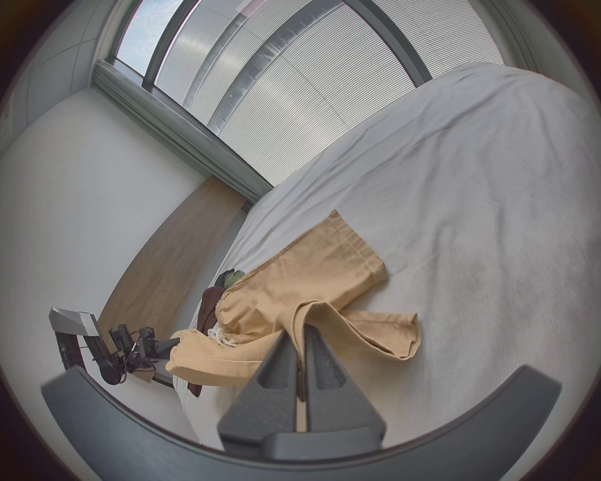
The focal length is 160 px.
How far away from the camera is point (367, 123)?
68.8 cm

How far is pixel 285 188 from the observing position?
96.3 cm

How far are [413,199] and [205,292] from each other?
0.76 metres

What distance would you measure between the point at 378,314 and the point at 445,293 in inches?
3.36

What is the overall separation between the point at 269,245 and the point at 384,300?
45.5 cm

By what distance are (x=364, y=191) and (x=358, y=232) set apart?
128 mm

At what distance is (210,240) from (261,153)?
0.77 m

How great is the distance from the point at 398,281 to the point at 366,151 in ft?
1.60

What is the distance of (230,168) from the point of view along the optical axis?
1.18 meters

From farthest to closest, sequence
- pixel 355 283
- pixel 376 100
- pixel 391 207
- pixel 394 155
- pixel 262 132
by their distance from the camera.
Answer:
1. pixel 262 132
2. pixel 376 100
3. pixel 394 155
4. pixel 391 207
5. pixel 355 283

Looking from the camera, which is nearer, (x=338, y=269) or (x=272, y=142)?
(x=338, y=269)

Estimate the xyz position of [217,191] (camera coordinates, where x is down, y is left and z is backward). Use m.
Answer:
(-0.429, 0.695, -1.260)

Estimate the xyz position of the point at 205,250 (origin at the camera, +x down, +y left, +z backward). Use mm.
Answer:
(56, 647, -1025)

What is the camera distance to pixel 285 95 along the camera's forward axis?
0.83 meters

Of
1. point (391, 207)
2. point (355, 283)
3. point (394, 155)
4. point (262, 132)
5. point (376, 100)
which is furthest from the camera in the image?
point (262, 132)

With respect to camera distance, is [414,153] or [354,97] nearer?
[414,153]

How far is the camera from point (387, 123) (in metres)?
0.52

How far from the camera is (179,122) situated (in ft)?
2.89

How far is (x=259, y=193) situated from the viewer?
4.442 ft

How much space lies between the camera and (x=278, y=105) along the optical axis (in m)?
0.88

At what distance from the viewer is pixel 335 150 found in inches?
29.89

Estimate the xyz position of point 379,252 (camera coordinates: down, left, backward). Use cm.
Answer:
(1.7, -12.9, -24.3)

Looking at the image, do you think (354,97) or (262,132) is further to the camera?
(262,132)
